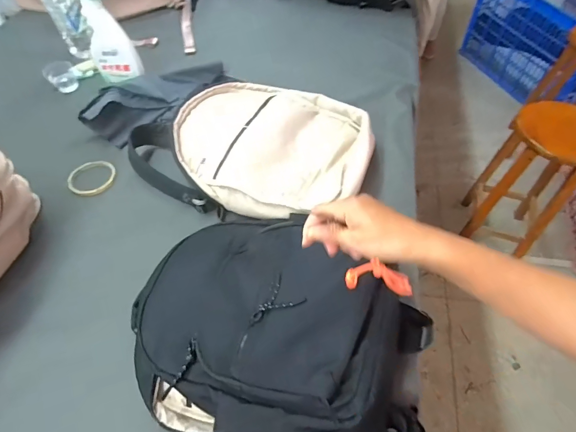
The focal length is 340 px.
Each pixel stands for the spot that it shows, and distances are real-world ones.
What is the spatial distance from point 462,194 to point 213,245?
1581 mm

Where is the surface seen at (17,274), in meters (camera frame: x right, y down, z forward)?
(-0.471, 0.105, 0.637)

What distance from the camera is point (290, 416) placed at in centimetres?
37.1

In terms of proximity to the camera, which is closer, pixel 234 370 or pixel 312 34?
pixel 234 370

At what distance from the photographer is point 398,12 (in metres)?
1.14

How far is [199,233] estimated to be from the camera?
0.60m

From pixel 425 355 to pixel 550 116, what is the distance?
0.95 m

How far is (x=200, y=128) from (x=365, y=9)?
2.781 feet

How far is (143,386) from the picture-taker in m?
0.48

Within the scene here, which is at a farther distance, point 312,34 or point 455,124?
point 455,124

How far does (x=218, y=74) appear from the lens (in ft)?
2.99

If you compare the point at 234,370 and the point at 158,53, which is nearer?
the point at 234,370

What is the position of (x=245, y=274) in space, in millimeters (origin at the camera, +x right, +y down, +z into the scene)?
(-64, 89, 523)

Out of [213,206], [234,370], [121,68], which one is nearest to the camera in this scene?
[234,370]

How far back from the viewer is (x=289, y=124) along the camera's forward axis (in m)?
0.69

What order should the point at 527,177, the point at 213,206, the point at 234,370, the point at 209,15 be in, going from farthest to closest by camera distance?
the point at 527,177
the point at 209,15
the point at 213,206
the point at 234,370

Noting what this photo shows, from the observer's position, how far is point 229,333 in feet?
1.51

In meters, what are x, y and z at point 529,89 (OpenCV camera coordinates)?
(1.600, -0.835, 2.188)

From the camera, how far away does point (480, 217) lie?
4.642 feet

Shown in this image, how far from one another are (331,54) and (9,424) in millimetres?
1047

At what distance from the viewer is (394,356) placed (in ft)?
1.53

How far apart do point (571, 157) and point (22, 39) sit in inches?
69.50

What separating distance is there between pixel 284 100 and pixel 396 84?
33.5 centimetres
